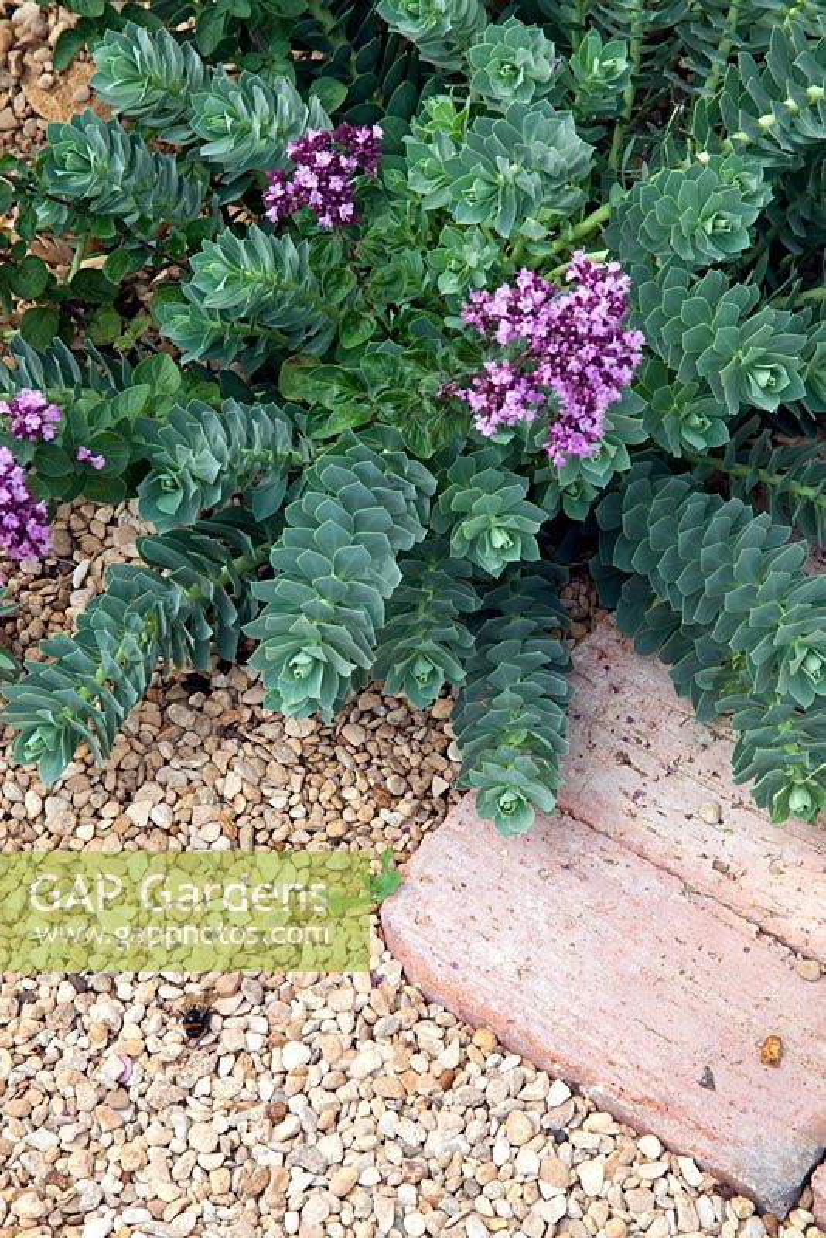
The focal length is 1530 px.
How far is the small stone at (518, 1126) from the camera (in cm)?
242.2
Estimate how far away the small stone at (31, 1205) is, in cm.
236.7
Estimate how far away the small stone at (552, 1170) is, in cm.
238.5
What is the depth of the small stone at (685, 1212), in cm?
234.0
